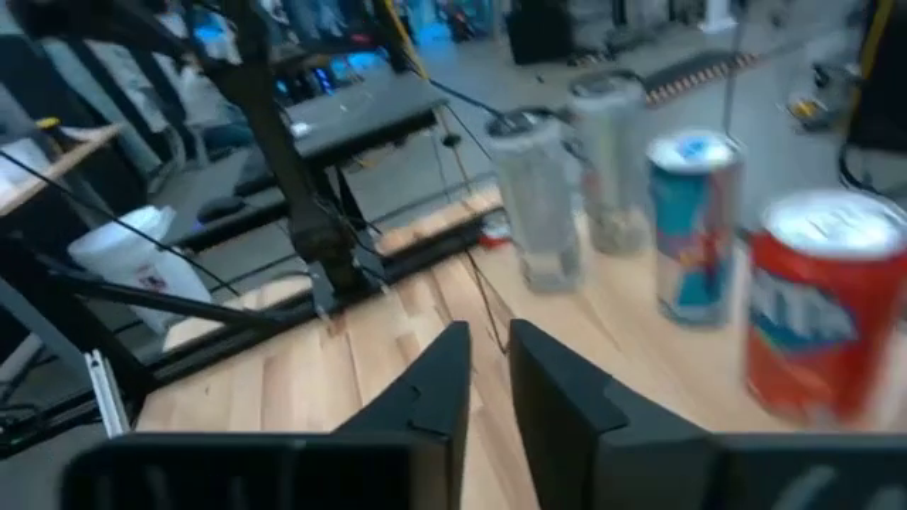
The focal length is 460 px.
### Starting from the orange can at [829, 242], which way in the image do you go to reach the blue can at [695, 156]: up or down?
up

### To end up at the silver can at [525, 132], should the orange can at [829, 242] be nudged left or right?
left

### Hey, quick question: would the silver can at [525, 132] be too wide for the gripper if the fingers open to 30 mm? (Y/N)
Y

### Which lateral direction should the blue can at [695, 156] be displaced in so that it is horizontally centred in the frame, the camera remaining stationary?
left

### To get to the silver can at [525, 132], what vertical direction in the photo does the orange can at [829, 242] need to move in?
up

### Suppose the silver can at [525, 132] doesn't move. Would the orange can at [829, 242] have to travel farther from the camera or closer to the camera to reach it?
farther

